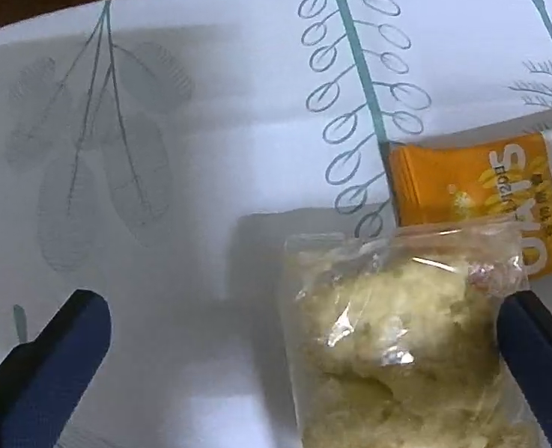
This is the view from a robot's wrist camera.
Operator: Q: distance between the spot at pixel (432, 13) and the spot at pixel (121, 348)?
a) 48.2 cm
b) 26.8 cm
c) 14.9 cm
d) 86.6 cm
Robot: c) 14.9 cm
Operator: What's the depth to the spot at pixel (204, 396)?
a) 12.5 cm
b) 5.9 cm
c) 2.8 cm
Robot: a) 12.5 cm
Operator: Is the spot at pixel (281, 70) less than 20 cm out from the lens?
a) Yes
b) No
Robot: a) Yes
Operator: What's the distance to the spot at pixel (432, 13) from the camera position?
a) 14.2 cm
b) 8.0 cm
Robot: a) 14.2 cm
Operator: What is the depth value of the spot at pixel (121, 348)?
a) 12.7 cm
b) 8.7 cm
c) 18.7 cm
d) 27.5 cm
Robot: a) 12.7 cm
